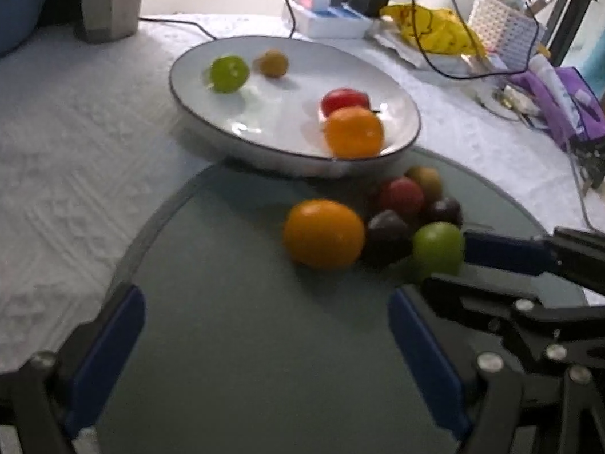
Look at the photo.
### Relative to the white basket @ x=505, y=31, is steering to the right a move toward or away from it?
toward

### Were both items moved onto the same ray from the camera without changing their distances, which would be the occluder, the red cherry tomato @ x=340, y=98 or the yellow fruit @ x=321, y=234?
the yellow fruit

